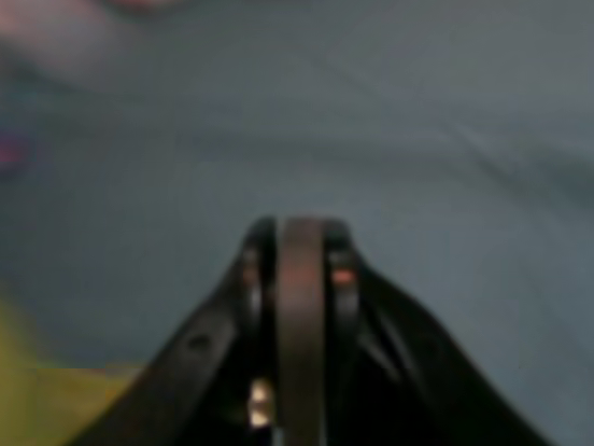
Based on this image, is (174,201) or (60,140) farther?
(60,140)

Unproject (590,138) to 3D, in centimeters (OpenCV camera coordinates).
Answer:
(13.3, -3.8, 26.7)

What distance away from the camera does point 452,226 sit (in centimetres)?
27.9

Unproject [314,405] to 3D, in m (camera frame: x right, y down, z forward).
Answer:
(0.003, 0.029, 0.091)

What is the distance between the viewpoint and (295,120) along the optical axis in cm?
36.3

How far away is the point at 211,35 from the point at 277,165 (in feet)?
0.481

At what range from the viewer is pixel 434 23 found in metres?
0.346

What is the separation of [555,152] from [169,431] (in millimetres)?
253

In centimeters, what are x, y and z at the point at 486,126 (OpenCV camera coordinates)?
(9.5, -4.7, 29.6)

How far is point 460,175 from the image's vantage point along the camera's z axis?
0.290 meters

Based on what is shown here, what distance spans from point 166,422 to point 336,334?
0.031m

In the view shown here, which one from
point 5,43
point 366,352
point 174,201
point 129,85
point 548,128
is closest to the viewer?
point 366,352

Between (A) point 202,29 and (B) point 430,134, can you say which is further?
(A) point 202,29

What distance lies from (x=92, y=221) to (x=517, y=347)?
293 millimetres

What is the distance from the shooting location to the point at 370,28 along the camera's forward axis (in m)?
0.369

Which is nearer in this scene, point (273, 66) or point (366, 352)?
point (366, 352)

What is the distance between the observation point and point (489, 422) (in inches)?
2.53

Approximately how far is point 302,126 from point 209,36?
0.135 metres

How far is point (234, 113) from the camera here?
1.285 feet

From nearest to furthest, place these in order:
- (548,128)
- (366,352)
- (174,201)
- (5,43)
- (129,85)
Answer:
(366,352), (548,128), (174,201), (129,85), (5,43)

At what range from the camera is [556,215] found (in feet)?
0.842

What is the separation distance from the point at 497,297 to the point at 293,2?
0.859 ft

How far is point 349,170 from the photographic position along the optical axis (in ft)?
1.063
